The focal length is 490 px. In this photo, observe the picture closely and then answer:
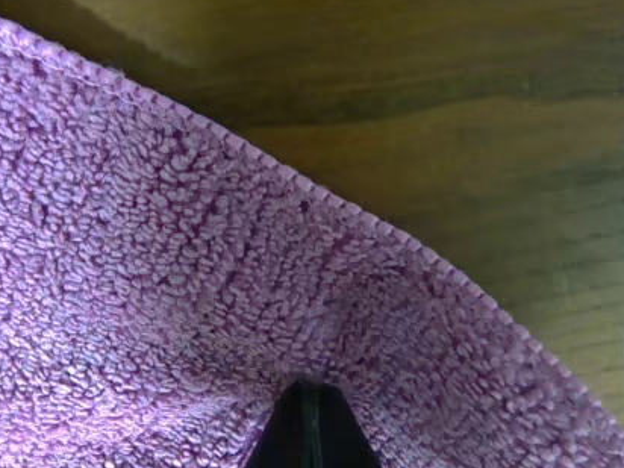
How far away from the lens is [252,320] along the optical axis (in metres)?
0.086

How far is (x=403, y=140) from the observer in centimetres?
7.5

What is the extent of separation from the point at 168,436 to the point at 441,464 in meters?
0.053

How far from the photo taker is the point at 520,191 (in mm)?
79

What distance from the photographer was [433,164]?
0.077 m

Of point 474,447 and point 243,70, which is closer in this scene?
point 243,70

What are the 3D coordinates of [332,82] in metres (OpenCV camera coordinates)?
(0.003, -0.022, 0.072)

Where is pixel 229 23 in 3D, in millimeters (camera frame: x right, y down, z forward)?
(-12, -29, 69)

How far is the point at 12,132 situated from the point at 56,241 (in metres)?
0.018

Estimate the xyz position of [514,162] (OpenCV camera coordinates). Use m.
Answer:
(0.032, -0.011, 0.077)

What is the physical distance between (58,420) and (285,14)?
0.083 meters

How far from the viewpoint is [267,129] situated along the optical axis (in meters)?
0.074

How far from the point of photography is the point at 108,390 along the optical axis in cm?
9.0

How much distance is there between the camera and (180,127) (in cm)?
7.2

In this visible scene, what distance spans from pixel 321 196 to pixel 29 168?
0.147ft

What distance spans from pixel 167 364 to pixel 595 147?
81 mm

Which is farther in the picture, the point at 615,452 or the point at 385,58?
the point at 615,452

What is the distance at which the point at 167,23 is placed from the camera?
6.8 centimetres

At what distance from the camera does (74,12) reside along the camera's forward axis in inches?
2.64

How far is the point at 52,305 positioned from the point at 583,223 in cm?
9.1
